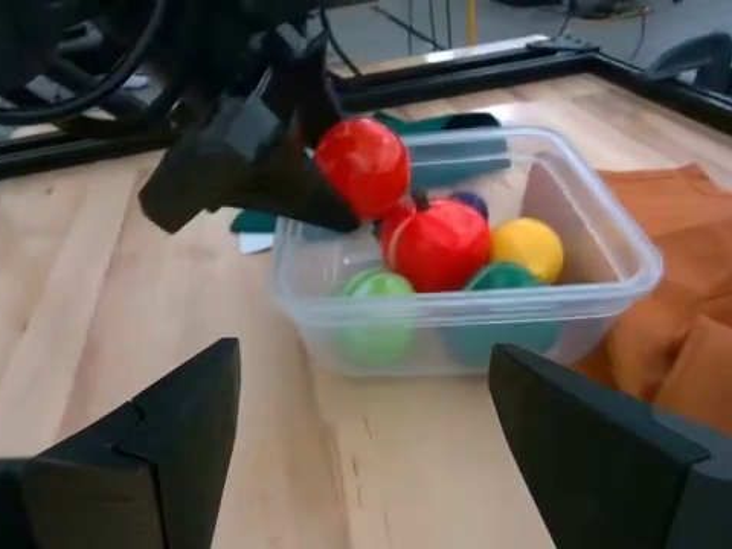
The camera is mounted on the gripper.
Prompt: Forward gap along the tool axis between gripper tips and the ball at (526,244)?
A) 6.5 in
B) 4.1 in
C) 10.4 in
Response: A

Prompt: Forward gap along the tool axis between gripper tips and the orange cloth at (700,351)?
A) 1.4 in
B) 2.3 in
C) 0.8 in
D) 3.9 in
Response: B

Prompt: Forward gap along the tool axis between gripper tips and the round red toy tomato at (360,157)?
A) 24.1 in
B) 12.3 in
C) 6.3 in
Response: C

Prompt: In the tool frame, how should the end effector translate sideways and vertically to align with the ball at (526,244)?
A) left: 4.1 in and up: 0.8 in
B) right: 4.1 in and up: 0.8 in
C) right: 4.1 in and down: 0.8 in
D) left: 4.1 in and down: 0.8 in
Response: C

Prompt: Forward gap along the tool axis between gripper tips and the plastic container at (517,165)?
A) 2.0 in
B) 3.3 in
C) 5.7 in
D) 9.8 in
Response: D

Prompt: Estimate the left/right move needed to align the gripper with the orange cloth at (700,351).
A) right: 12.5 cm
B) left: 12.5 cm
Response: A

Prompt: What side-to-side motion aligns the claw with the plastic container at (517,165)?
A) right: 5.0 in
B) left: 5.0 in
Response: A

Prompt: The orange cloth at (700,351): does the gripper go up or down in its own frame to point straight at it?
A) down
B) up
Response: A

